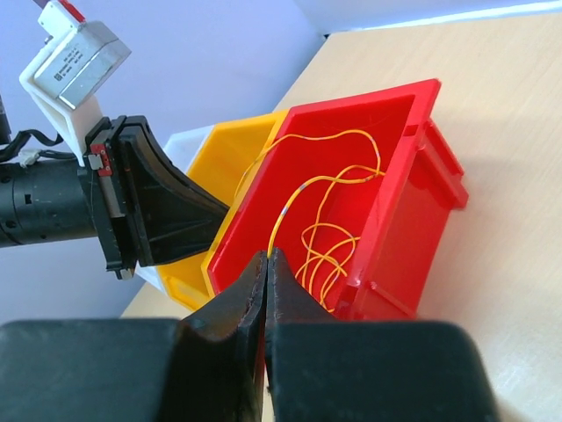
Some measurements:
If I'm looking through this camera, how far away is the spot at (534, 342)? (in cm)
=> About 16.3 cm.
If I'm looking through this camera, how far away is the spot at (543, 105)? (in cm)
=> About 22.0 cm.
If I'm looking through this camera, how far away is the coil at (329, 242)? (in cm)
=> About 27.4 cm.
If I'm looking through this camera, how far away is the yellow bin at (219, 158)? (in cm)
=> About 35.9 cm.
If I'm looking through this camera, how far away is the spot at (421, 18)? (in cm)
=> About 35.4 cm.
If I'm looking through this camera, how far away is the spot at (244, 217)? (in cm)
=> About 24.5 cm.
